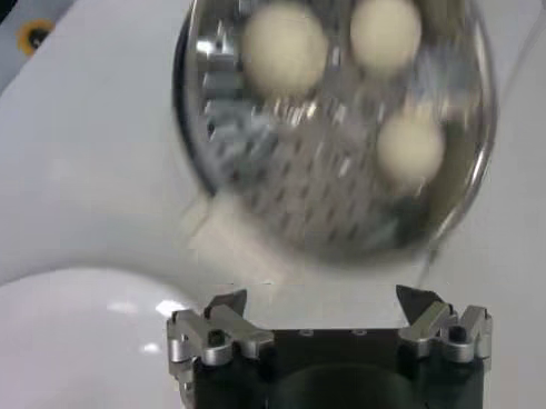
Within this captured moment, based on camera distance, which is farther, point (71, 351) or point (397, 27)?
point (71, 351)

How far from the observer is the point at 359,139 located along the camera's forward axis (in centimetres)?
37.3

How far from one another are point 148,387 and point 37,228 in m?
0.216

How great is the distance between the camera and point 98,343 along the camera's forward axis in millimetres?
420

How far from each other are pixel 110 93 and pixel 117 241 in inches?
6.53

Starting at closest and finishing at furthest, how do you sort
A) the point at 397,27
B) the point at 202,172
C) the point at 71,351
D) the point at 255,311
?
the point at 202,172 → the point at 397,27 → the point at 71,351 → the point at 255,311

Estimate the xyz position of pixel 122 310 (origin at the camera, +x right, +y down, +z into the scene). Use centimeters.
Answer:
(-16.7, 12.0, 42.5)

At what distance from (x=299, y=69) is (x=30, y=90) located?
0.285 meters

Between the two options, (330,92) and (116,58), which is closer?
(330,92)

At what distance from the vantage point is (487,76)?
350 millimetres

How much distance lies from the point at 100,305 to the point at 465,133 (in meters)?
0.436

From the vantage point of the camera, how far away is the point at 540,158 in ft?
1.780

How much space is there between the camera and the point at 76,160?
41.7 centimetres

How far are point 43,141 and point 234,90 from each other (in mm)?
222

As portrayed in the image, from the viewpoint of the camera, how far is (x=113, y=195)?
0.429m

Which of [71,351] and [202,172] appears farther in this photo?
[71,351]

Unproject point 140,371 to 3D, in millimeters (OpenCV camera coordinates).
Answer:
(-152, 194, 434)

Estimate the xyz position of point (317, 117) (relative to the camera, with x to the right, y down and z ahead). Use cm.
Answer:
(4.4, -8.5, 35.6)

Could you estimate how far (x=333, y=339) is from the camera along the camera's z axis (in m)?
0.154

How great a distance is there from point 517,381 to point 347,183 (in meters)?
0.351

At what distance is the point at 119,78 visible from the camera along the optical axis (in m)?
0.431

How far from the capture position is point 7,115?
397 mm

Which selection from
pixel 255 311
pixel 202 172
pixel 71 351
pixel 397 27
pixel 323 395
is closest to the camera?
pixel 323 395
